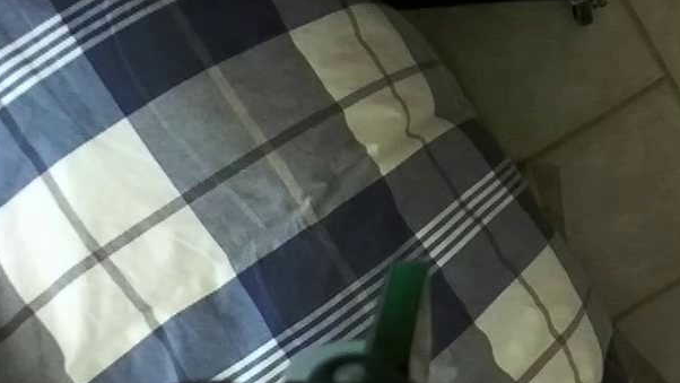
What depth would a depth sensor at the camera report for the point at (556,292)? Answer: About 81.5 centimeters
Tell me how far into the scene the point at (73,192) sits, measured from the camera. Answer: About 71.4 centimeters
Range to the point at (447,235)? Answer: About 76.4 centimeters
How far from the camera would you say the point at (390,209) is? Answer: About 74.1 centimeters
How far is the point at (426,155) from me, looking through this camera? Answer: About 79.6 centimeters
